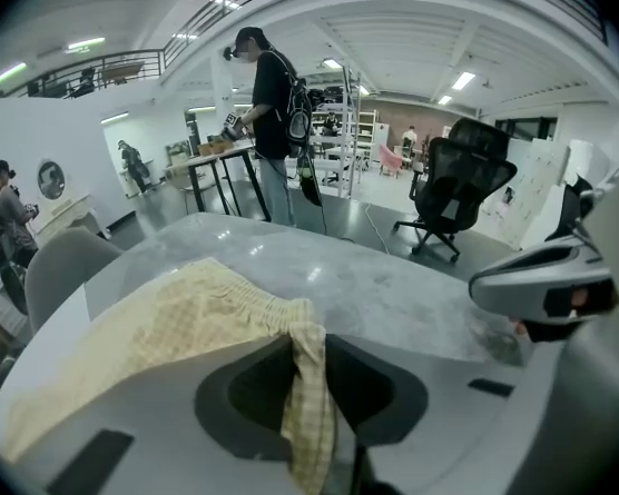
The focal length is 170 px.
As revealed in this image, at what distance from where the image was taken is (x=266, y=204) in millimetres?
1228

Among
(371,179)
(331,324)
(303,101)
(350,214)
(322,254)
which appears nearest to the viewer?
(331,324)

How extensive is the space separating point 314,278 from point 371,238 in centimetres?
146.3

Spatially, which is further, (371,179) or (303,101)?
(371,179)

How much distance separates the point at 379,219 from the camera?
5.919 feet

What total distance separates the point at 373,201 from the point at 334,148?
132.1 cm

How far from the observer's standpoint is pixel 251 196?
2.316 meters

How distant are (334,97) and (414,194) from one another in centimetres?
142.8

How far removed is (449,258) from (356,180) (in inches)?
102.90

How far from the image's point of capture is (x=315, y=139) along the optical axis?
2.097 meters

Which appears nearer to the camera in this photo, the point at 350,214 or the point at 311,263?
the point at 311,263

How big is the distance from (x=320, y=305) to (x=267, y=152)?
1.070m

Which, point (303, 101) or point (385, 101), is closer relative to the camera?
point (303, 101)

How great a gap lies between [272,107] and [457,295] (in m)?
1.114

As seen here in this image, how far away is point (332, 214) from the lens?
188.1 centimetres

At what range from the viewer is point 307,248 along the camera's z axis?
0.627 ft

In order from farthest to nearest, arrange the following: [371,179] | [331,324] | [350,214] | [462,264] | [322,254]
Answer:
1. [371,179]
2. [350,214]
3. [462,264]
4. [322,254]
5. [331,324]

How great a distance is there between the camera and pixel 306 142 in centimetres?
93.9

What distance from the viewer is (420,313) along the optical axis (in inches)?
4.91

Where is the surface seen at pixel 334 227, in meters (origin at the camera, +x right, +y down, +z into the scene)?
(0.249, -0.199, 1.651)

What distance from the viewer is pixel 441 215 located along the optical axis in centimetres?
106.6

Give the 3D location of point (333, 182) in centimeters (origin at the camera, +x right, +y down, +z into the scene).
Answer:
(47.2, -127.4, 318.1)

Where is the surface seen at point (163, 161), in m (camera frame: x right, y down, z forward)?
(-4.383, -2.604, 3.777)
